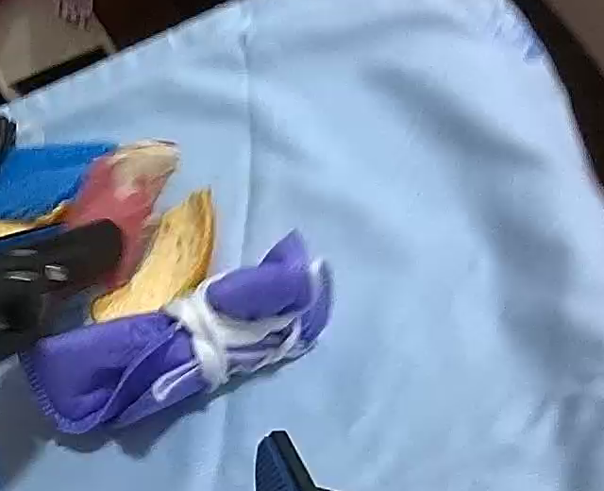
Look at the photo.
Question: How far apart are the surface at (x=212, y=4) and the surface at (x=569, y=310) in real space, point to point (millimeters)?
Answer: around 1260 mm

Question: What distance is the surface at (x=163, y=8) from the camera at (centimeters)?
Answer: around 125.1 cm

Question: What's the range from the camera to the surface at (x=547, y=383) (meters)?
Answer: around 0.146 m

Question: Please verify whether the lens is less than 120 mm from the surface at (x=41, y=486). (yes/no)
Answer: no

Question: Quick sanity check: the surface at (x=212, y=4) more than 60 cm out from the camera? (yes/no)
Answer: yes

